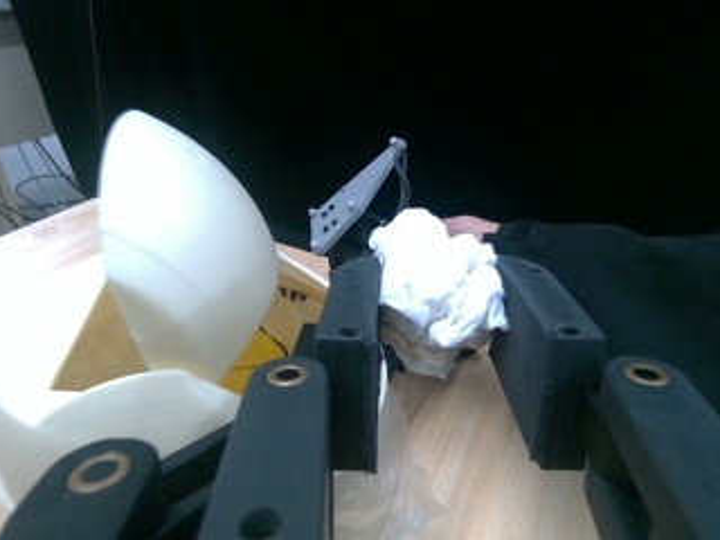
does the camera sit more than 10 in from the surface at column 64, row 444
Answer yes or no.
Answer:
no
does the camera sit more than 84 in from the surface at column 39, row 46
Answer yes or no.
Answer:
no
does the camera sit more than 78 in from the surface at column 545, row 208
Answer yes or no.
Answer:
no
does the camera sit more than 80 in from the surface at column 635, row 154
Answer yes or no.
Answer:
no
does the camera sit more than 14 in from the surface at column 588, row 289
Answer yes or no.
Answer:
no
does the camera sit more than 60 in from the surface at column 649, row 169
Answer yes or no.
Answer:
no
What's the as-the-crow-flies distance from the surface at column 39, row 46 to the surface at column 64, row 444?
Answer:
They're about 55.1 in apart.
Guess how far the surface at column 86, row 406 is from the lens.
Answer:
The camera is 5.1 in from the surface at column 86, row 406.
